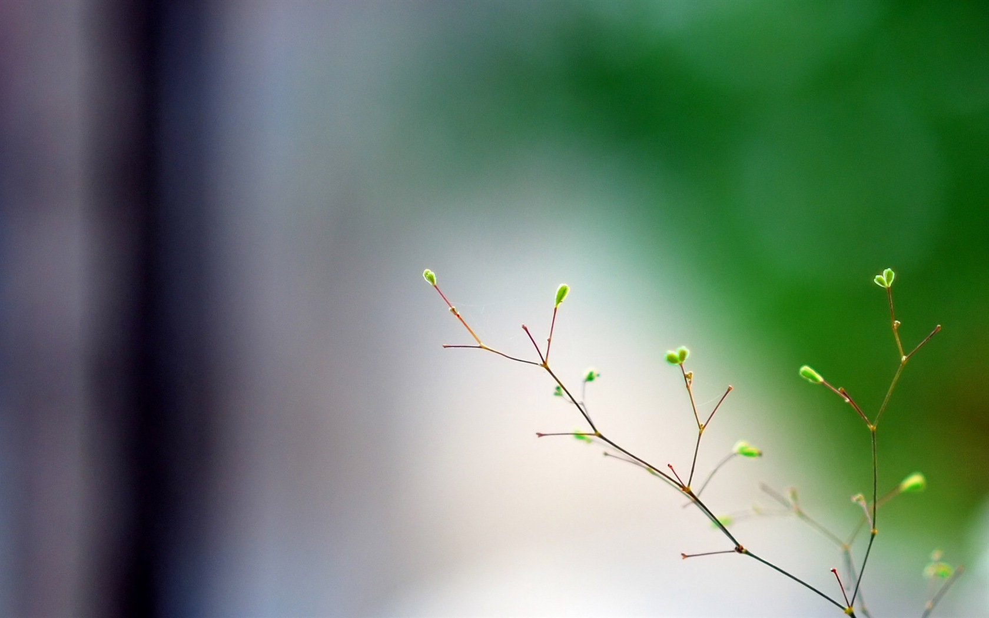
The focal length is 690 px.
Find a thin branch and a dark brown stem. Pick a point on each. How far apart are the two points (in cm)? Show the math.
Thin branch: at (873, 518), depth: about 10.6 cm
Dark brown stem: at (795, 580), depth: about 11.1 cm
Difference in the image plane: about 1.5 cm
Depth difference = 11.1 - 10.6 = 0.5 cm
Distance = sqrt(difference in the image plane^2 + depth difference^2) = sqrt(1.5^2 + 0.5^2) = 1.6 cm
